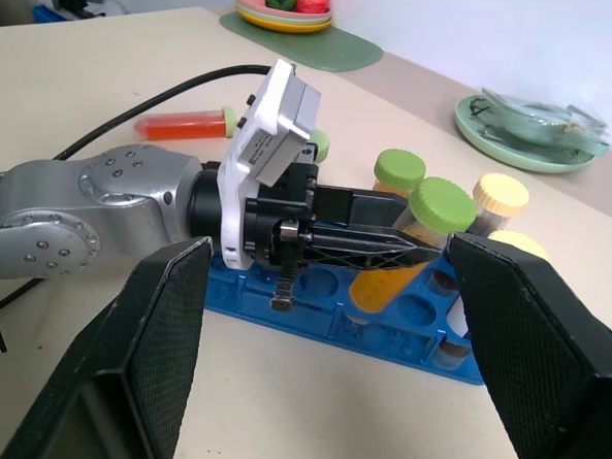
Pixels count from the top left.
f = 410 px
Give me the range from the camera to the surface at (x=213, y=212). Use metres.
0.22
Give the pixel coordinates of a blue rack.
(x=308, y=303)
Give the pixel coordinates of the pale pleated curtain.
no pale pleated curtain in view
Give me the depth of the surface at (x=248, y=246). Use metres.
0.21
